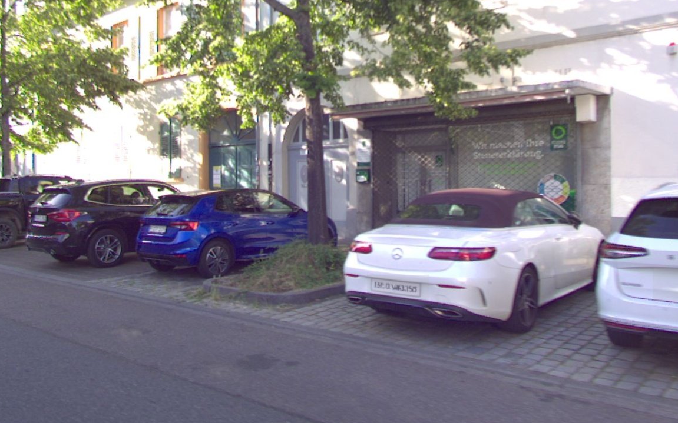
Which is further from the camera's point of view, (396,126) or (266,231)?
(396,126)

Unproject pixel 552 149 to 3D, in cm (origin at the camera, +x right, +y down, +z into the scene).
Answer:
(440, -127, 1227)

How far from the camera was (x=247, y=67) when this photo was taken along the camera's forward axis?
11.1 metres

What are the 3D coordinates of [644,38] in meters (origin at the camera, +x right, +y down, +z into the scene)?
(5.52, -3.06, 10.73)

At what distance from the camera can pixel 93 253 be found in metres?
10.9

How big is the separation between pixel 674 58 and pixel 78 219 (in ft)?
36.2

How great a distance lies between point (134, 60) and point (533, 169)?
15136 mm

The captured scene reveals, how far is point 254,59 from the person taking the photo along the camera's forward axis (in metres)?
11.1

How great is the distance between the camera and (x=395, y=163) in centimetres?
1491

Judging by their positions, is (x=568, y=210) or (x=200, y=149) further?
(x=200, y=149)

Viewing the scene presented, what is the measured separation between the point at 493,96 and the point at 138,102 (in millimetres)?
14644

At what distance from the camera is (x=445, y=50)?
869cm

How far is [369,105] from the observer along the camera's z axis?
14.7m

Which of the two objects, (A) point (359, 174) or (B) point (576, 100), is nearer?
(B) point (576, 100)

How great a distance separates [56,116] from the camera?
17584 millimetres

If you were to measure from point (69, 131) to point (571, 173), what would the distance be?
574 inches

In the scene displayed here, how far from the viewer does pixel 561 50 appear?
460 inches

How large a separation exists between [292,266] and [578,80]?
22.2 feet

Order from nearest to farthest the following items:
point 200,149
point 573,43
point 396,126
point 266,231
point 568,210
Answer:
point 568,210, point 266,231, point 573,43, point 396,126, point 200,149

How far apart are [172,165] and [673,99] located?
15.0 m

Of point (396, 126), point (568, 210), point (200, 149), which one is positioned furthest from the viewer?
point (200, 149)

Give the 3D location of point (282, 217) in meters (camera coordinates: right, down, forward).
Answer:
(-1.04, 0.11, 10.67)

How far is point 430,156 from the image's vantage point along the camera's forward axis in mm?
14476
